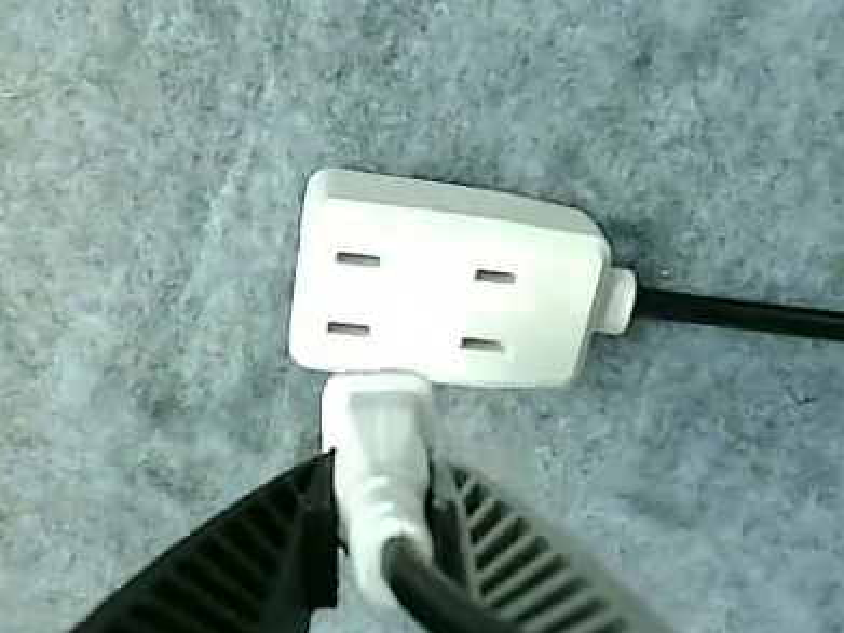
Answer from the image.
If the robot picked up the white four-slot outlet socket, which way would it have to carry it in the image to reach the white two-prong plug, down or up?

down

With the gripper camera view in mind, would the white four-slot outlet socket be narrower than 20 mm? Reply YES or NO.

NO

